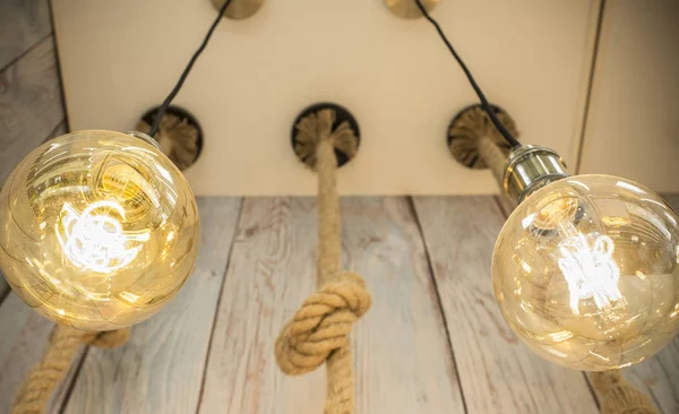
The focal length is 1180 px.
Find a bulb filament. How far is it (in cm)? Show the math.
Location: (99, 238)
Opposite edges: (61, 224), (138, 251)
Apparent size = √((138 - 61)² + (251 - 224)²) = 82 px
Real size ≈ 5.4 cm
Depth = focal length · real size / apparent size = 1180 · 5.4 / 82 = 77.7 cm
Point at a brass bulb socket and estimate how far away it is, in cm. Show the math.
Location: (531, 171)
Opposite edges: (503, 186), (560, 156)
Apparent size = √((560 - 503)² + (186 - 156)²) = 64 px
Real size ≈ 4.7 cm
Depth = focal length · real size / apparent size = 1180 · 4.7 / 64 = 86.7 cm
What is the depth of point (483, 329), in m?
0.990
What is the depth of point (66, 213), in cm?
77.5
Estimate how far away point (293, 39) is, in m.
1.120
